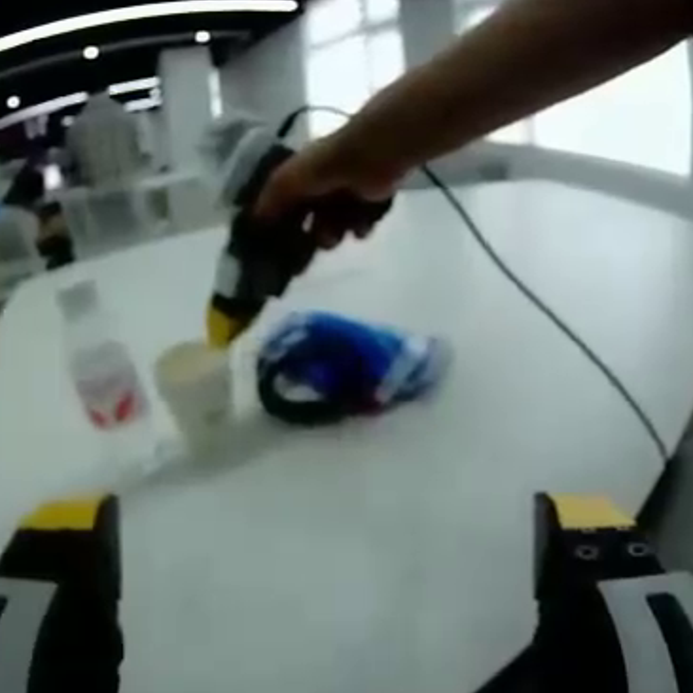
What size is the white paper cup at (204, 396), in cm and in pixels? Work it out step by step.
Actual span ≈ 8.6 cm
Edge pixels: (179, 345), (222, 431)
Apparent span = √((222 − 179)² + (431 − 345)²) = 96 px
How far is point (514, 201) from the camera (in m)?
1.261
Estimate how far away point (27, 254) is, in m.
1.899
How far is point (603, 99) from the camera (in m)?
1.679
